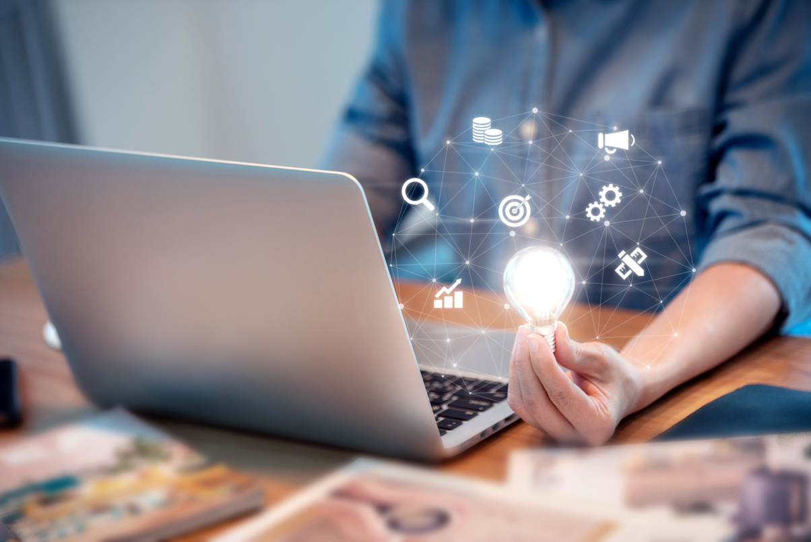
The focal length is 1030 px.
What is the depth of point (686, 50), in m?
1.173
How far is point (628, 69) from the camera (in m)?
1.210
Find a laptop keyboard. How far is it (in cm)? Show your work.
Location: (461, 398)
Opposite edges: (430, 400), (506, 394)
Apparent span = sqrt((506 - 430)^2 + (400 - 394)^2) = 76 px
Actual span ≈ 6.5 cm
Distance from the camera = focal length * actual span / apparent span = 1030 * 6.5 / 76 = 88.1 cm
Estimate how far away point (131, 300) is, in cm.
85.7
